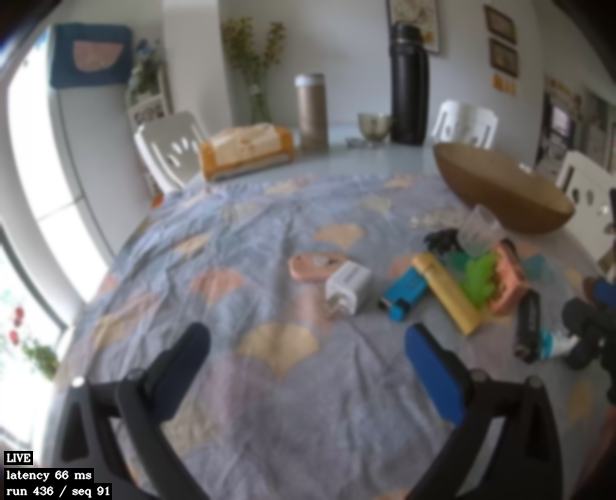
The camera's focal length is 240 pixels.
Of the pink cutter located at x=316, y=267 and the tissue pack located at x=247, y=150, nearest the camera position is the pink cutter.
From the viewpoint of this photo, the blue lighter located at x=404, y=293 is 6.7 inches away.
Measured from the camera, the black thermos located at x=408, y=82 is 18.2 inches away.
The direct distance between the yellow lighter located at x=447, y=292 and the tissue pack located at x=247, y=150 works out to 16.3 inches.
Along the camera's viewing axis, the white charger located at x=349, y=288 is 6.3 inches out.
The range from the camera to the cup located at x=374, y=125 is 22.6 inches.
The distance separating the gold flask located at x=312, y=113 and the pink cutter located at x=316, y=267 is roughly 16.4 inches.
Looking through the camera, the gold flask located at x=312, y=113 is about 18.1 inches away.
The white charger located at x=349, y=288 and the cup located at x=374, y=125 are 23.4 inches apart.
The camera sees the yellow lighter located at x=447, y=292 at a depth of 6.3 inches.
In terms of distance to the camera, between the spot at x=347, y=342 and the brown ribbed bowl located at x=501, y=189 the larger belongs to the brown ribbed bowl located at x=501, y=189.
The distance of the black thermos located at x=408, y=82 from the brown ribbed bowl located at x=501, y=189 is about 19.2 inches.
